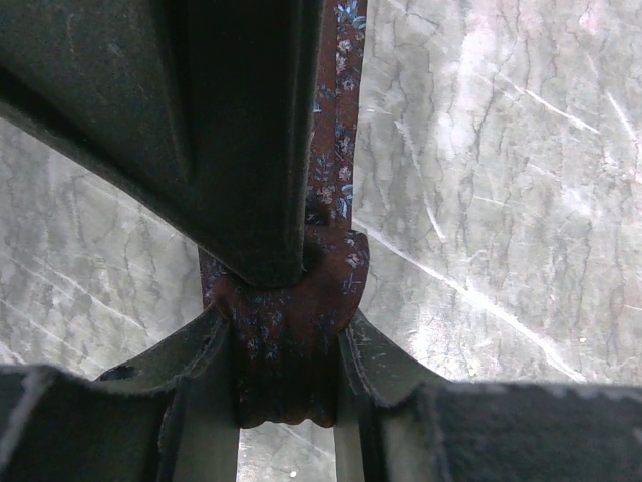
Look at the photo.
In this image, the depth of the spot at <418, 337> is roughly 16 centimeters.
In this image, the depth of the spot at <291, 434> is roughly 16 centimeters.
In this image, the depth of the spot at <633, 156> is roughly 16 centimeters.
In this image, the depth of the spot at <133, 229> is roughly 15 centimeters.
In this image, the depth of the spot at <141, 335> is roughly 15 centimeters.
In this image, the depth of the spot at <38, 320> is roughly 15 centimeters.
